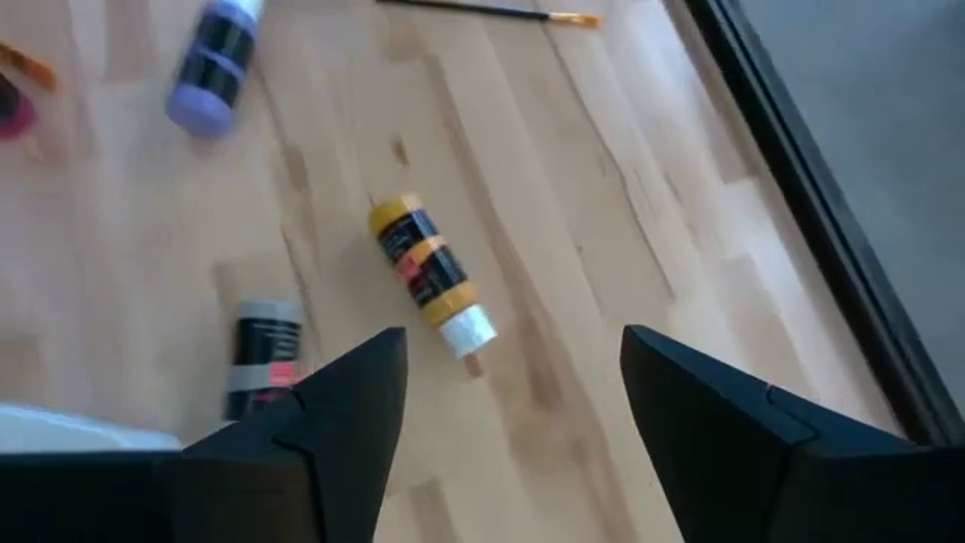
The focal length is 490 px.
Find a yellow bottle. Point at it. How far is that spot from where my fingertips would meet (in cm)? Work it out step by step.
Where the fingertips would meet: pixel (528, 350), depth ≈ 10.9 cm
Yellow bottle: pixel (430, 275), depth ≈ 27.4 cm
Ahead = object depth − fingertip depth = 27.4 − 10.9 = 16.5 cm
Right of the fingertips ≈ -3.8 cm
Down from the fingertips ≈ -1.4 cm
Distance = √(ahead² + right² + down²) = √(16.5² + (-3.8)² + (-1.4)²) = 17.0 cm
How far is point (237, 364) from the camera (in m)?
0.24
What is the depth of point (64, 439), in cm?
23.6
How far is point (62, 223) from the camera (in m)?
0.27
